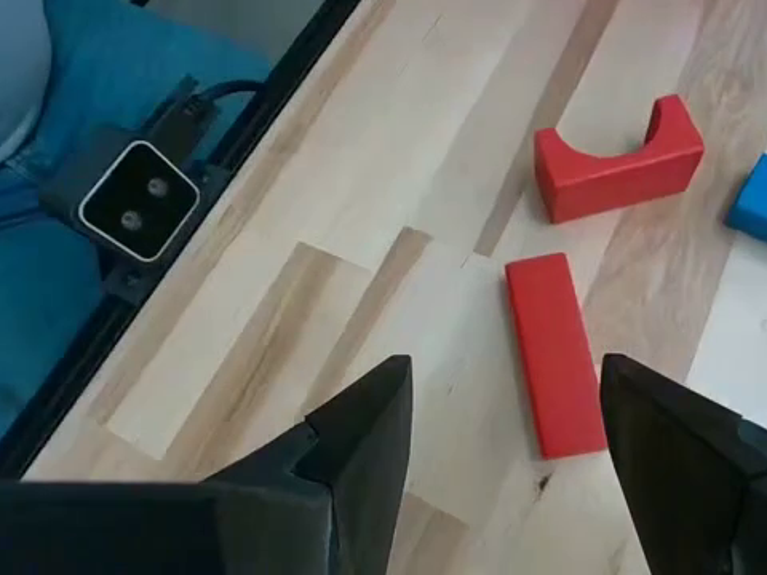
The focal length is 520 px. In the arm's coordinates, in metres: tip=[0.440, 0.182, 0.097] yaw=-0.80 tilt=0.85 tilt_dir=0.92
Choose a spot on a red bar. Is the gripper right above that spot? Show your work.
Red bar: pixel (555, 376)
Spot straight below the gripper: (523, 455)
Offset right in the image ≈ 0.013 m
Offset up in the image ≈ 0.024 m
Image right, in the arm's axes = (cos(yaw), sin(yaw)) = (cos(-0.80), sin(-0.80)) = (0.697, -0.717)
Image up, in the arm's axes = (-sin(yaw), cos(yaw)) = (0.717, 0.697)
Move = offset right × image right + offset up × image up = 0.013 × (0.697, -0.717) + 0.024 × (0.717, 0.697) = (0.026, 0.007) m
Target = tip + move = (0.440, 0.182) + (0.026, 0.007) = (0.466, 0.189) m
Distance to move = √(0.026² + 0.007²) = 0.027 m
Lined up (within 0.02 m)? 0.027 ≥ 0.02, so no
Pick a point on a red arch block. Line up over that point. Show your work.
Red arch block: pixel (619, 160)
Spot straight below the gripper: (523, 455)
Offset right in the image ≈ 0.043 m
Offset up in the image ≈ 0.103 m
Image right, in the arm's axes = (cos(yaw), sin(yaw)) = (cos(-0.80), sin(-0.80)) = (0.697, -0.717)
Image up, in the arm's axes = (-sin(yaw), cos(yaw)) = (0.717, 0.697)
Move = offset right × image right + offset up × image up = 0.043 × (0.697, -0.717) + 0.103 × (0.717, 0.697) = (0.104, 0.041) m
Target = tip + move = (0.440, 0.182) + (0.104, 0.041) = (0.544, 0.223) m
Distance to move = √(0.104² + 0.041²) = 0.112 m
Lined up before moving (within 0.02 m)? 0.112 ≥ 0.02, so no
